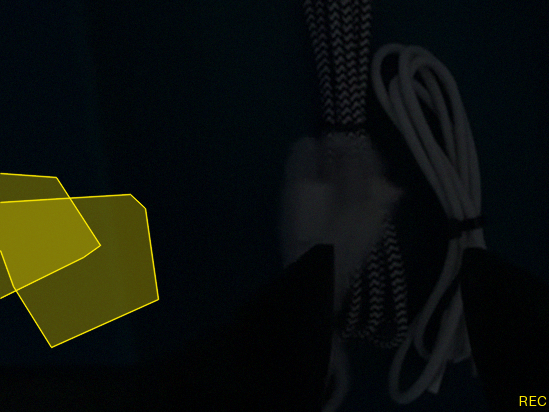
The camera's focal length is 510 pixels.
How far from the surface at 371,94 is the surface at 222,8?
0.056 m
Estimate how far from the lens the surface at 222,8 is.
It's about 0.167 m away.
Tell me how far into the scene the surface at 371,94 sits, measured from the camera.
0.160 m.
